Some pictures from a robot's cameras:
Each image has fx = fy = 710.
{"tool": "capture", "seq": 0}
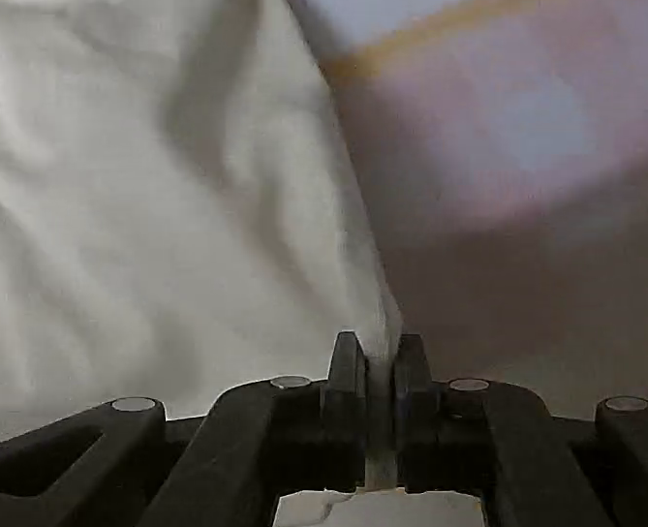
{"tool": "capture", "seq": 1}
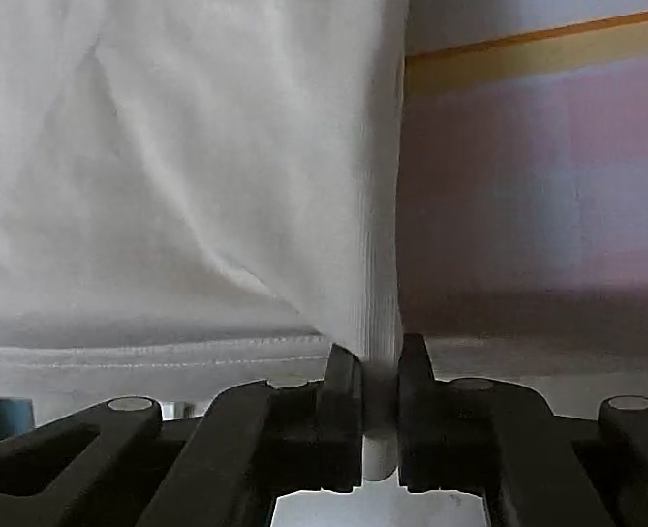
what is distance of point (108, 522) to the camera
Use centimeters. ~7.3 cm.
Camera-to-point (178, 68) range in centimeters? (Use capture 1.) ~23.9 cm.
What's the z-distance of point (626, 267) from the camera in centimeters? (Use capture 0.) ~21.8 cm.
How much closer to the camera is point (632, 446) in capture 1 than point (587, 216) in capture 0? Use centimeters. 12.8 cm.
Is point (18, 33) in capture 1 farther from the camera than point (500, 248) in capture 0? Yep.
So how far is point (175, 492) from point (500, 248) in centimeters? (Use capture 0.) ~15.2 cm.
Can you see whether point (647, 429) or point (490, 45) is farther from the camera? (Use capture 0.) Point (490, 45).
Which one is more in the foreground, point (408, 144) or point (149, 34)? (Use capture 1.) Point (408, 144).
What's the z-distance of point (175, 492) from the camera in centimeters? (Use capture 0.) ~7.3 cm.
